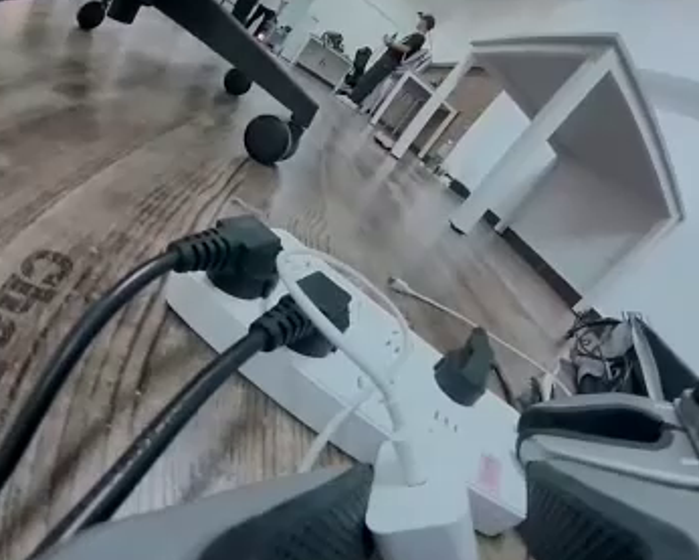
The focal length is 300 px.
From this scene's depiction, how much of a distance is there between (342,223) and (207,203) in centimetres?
16.7

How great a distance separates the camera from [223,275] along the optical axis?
0.462ft

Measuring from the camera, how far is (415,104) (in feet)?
14.189

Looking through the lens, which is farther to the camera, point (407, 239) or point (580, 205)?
point (580, 205)

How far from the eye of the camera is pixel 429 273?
0.419 m

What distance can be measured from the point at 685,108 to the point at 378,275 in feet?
7.082

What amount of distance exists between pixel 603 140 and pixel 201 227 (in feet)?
5.055

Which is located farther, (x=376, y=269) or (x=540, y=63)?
(x=540, y=63)

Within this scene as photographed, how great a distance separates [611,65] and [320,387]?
42.23 inches

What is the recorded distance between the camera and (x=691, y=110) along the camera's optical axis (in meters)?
0.918

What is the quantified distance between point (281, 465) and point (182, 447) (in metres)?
0.039

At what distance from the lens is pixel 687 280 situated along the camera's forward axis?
0.790 meters

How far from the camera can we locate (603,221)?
127.6cm

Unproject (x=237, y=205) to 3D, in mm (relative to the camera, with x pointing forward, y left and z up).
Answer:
(281, 100, 66)

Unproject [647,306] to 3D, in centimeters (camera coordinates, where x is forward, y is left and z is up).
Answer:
(93.2, -130.6, -8.1)

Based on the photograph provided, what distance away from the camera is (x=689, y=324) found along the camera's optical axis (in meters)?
0.730

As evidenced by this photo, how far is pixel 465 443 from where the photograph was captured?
0.130 metres

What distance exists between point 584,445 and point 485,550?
78 mm

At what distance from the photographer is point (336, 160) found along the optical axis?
2.203 feet

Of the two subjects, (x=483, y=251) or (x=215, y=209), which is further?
(x=483, y=251)

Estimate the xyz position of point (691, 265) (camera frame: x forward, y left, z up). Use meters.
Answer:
(0.789, -1.448, 0.123)

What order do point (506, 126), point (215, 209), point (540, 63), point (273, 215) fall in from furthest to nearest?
point (506, 126) → point (540, 63) → point (273, 215) → point (215, 209)

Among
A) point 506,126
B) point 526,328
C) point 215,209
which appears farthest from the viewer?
point 506,126
